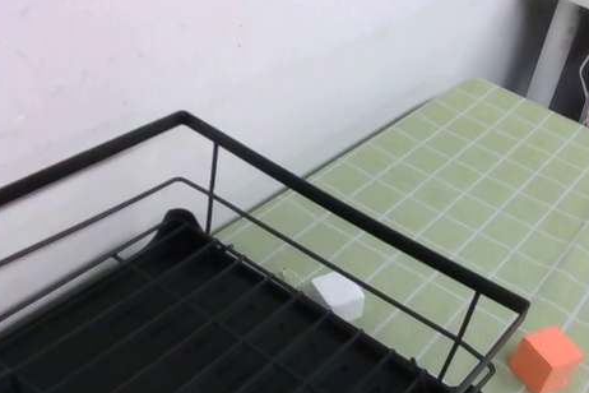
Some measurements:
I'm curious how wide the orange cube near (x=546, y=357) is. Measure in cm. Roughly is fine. 5
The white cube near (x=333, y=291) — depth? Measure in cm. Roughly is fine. 61
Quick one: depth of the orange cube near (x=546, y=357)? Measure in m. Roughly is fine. 0.60
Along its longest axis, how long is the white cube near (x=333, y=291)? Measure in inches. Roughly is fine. 2
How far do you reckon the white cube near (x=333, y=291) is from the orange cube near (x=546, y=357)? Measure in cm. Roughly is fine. 17
